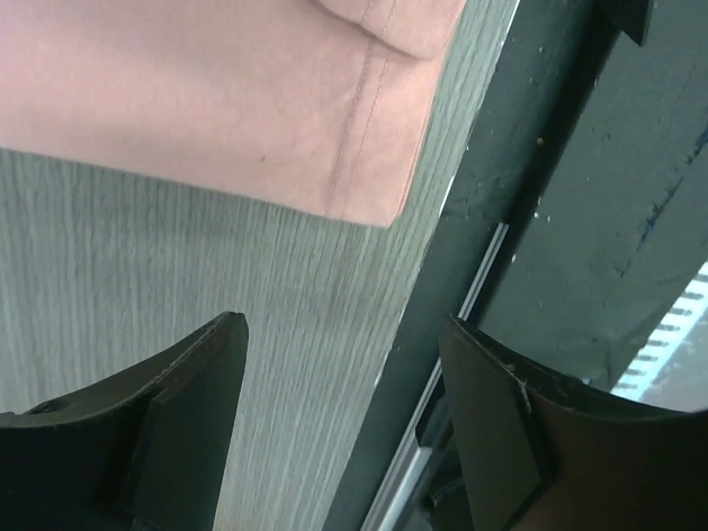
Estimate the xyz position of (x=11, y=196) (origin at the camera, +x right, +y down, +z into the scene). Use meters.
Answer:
(-0.126, -0.025, 0.161)

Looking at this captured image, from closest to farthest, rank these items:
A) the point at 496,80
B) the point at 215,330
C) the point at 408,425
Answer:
the point at 215,330 < the point at 496,80 < the point at 408,425

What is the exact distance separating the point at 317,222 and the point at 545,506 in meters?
0.134

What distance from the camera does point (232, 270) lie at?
0.189 m

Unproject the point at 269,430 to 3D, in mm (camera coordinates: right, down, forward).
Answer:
(-46, 90, 240)

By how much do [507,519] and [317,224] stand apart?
0.416ft

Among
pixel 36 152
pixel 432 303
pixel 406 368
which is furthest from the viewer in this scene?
pixel 406 368

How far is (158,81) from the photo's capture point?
0.145 metres

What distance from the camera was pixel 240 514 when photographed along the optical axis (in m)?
0.274

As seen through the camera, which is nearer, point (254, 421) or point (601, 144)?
point (601, 144)

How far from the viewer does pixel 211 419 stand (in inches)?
4.37

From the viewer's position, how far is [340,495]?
304 millimetres

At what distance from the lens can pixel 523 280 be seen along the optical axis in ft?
0.700

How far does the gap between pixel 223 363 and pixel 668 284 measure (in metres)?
0.220

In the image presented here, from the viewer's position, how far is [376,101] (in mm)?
155

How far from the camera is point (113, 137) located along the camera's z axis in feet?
0.490

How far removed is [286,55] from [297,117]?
0.066 ft

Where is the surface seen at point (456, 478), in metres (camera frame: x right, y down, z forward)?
(0.061, 0.128, 0.263)

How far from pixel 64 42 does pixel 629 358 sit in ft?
0.963

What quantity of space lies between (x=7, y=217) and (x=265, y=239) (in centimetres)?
9.6

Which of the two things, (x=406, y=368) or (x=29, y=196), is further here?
(x=406, y=368)

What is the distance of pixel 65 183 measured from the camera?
161 mm
